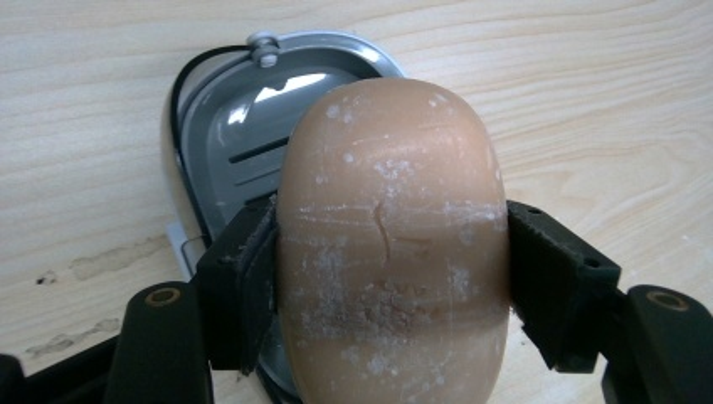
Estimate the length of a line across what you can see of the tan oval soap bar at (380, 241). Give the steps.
Actual size ≈ 5.3 cm
Edge pixels: (279, 241), (507, 241)
Size in the image = 507 − 279 = 228 px
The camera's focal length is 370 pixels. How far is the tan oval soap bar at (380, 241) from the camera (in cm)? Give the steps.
Distance = focal length × actual size / size in the image = 370 × 5.3 / 228 = 8.6 cm
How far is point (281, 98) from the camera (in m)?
0.14
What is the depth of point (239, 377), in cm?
14.6
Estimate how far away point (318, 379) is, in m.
0.08
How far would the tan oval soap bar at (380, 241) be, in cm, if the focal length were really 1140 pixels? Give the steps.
Distance = focal length × actual size / size in the image = 1140 × 5.3 / 228 = 26.5 cm
